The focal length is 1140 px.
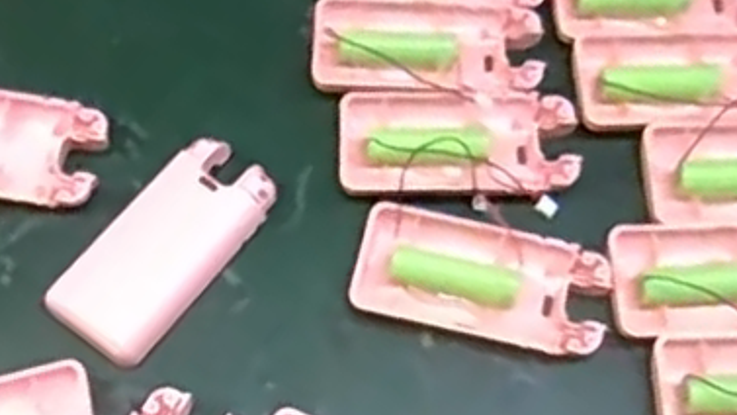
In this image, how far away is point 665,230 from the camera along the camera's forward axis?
0.447 m

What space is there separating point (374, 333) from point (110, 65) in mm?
169

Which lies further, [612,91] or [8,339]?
[612,91]

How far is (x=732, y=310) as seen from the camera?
0.435 m

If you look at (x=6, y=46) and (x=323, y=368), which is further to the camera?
(x=6, y=46)

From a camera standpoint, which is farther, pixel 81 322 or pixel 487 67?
pixel 487 67

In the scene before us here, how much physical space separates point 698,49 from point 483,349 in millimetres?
163

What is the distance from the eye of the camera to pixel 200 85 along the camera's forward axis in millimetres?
495

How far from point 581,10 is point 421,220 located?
5.01 inches

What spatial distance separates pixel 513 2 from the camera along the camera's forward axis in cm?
49.3

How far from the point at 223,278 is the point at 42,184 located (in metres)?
0.083

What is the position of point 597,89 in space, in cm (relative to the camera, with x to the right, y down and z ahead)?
(9.6, -5.0, 48.0)

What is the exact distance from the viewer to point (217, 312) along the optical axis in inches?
17.30

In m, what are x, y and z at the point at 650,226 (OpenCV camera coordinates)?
(0.110, 0.007, 0.447)

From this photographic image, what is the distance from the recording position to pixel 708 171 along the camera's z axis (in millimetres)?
460

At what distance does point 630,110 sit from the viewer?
18.61 inches

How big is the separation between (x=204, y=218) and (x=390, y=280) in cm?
7.6

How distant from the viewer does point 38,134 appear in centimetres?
46.1

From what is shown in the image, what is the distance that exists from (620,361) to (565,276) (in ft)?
0.124

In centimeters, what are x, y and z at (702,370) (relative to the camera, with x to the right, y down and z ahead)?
(12.4, 6.0, 42.1)

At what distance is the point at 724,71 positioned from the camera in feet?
1.576
